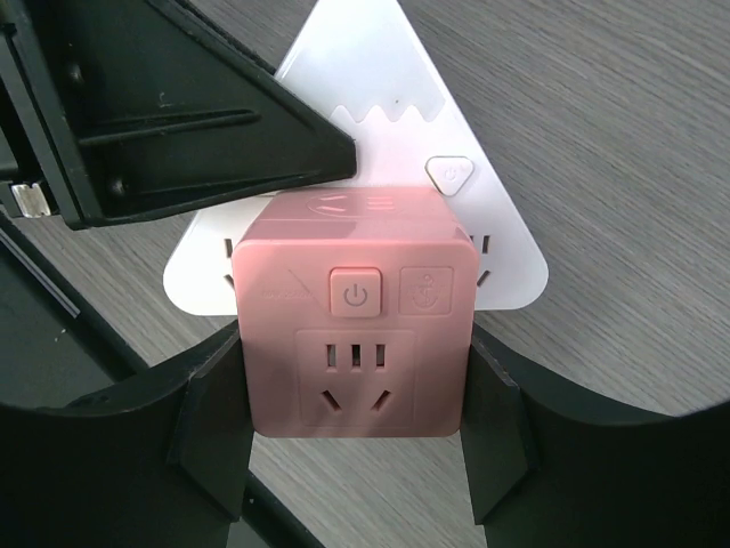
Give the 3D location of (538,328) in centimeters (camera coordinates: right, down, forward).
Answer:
(7.8, 2.5, 20.2)

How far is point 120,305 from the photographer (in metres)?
0.248

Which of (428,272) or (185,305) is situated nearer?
(428,272)

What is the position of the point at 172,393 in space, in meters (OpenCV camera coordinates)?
(-0.035, 0.021, 0.080)

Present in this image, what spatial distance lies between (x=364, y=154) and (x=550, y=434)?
0.109 m

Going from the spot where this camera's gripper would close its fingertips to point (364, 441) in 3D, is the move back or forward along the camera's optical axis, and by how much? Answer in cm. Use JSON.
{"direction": "forward", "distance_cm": 6.6}

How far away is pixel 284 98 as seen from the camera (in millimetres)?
133

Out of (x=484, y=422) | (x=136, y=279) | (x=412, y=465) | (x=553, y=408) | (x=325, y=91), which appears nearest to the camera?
(x=553, y=408)

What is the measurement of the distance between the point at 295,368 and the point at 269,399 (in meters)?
0.012

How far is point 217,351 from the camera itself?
0.352ft

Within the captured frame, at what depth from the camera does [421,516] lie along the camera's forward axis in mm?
208

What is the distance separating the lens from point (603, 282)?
19.8 centimetres

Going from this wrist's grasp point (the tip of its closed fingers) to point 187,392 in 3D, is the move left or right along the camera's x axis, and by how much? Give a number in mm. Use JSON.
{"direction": "left", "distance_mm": 31}

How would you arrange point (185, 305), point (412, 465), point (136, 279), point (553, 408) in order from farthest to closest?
point (136, 279) → point (412, 465) → point (185, 305) → point (553, 408)

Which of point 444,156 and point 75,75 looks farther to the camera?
point 444,156

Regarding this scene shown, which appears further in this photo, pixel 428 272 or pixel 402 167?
pixel 402 167

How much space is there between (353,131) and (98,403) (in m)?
0.109

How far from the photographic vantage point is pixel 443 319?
0.111 m

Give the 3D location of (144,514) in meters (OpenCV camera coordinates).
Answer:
(-0.035, 0.038, 0.070)

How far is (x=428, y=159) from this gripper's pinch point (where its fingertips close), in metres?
0.062

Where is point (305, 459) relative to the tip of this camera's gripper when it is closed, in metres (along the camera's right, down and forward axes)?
(-0.028, 0.074, 0.071)

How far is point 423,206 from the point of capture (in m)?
0.134

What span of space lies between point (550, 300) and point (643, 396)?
0.056 metres

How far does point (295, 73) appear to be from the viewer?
0.141 m

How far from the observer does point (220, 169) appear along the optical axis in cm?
13.8

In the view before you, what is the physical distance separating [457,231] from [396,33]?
7.0 cm
